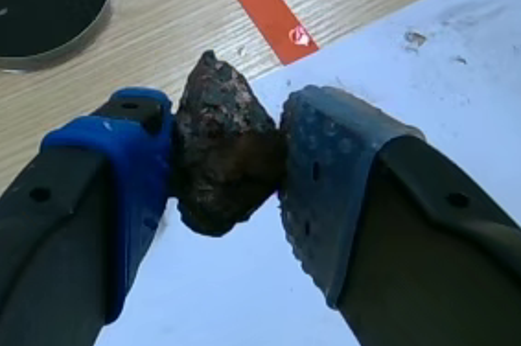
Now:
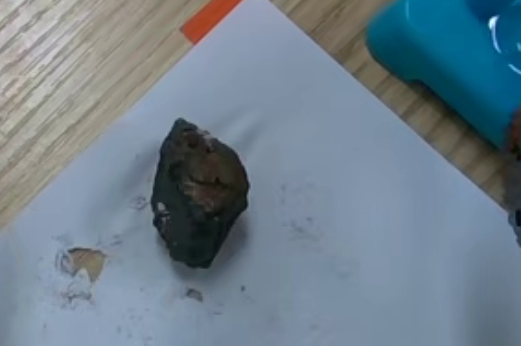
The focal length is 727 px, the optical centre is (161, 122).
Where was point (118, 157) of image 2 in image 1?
[438, 5]
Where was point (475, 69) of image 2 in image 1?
out of view
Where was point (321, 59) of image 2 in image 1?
out of view
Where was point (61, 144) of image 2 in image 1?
out of view
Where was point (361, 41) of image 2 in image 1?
out of view
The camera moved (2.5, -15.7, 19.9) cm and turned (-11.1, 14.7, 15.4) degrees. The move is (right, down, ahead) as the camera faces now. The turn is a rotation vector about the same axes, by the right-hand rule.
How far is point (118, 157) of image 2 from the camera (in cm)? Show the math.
Match in image 1: (438, 5)
Lens distortion: small
Corrected for the turn = (438, 5) rotated by (11.1, -14.7, -15.4) degrees = (192, -180)
Parallax in y = -180 - 157 = -337 px
Pixels from centre = -180 - 122 = -302 px
Depth = (focal length × move down - pixels from centre × move ahead) / parallax = (727 × (-15.7) - (-302) × 19.9) / (-337) = (-11413.9 - (-6009.8)) / (-337) = -5404.1 / (-337) = 16.0 cm
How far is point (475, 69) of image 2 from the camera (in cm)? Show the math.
Match in image 1: out of view, so can't triangulate
Depth ≈ 15.5 cm
